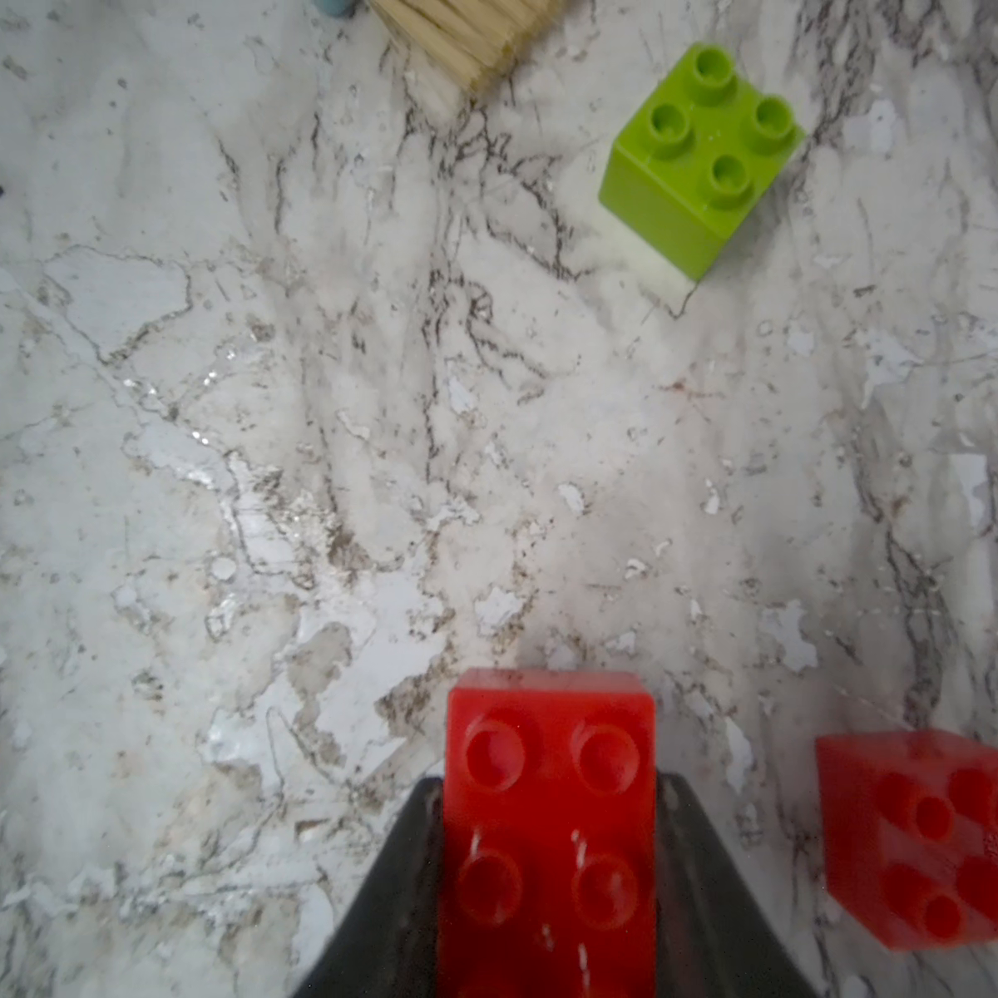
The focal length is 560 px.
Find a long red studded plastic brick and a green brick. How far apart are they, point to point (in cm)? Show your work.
Long red studded plastic brick: pixel (545, 899), depth ≈ 8.2 cm
Green brick: pixel (700, 154), depth ≈ 12.1 cm
Offset across the image ≈ 12.9 cm
Depth offset = 12.1 − 8.2 = 3.9 cm
Total distance = √(offset across the image² + depth offset²) = √(12.9² + 3.9²) = 13.5 cm
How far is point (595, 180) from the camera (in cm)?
13.9
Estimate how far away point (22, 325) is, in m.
0.123
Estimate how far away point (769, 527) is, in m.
0.132
